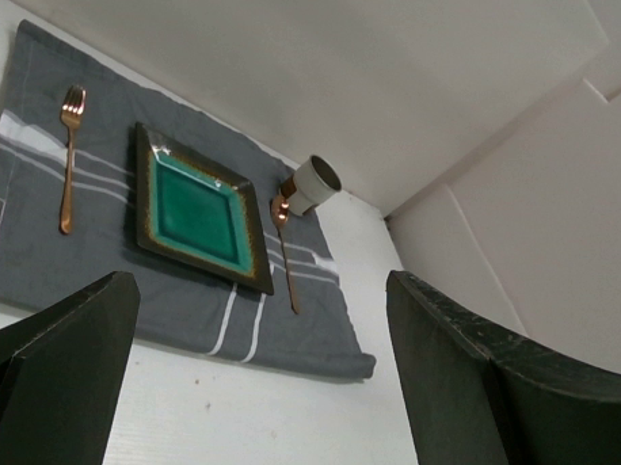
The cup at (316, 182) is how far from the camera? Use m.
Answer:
About 0.851 m
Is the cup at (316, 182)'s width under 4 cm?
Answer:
No
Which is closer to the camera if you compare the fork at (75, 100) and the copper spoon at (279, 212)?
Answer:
The fork
